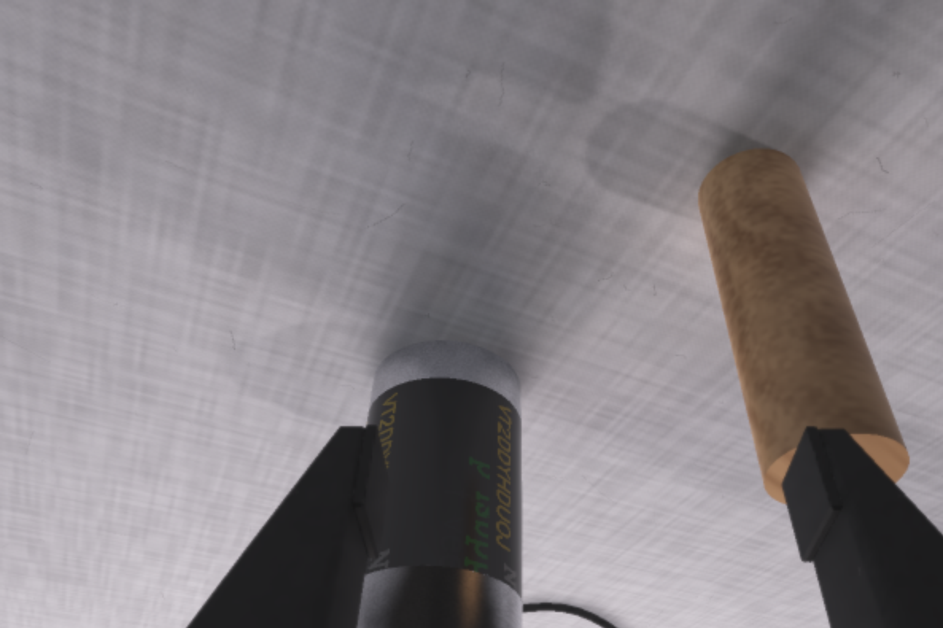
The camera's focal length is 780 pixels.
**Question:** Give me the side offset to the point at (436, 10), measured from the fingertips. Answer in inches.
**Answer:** left 1.1 in

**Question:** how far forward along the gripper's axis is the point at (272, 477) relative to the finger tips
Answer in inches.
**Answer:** about 3.9 in

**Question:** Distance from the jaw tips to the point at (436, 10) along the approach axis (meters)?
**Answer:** about 0.090 m

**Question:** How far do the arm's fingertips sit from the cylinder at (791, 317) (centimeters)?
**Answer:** about 5.7 cm

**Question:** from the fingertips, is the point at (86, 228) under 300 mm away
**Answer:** yes

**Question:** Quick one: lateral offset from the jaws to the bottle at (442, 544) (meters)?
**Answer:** left 0.030 m

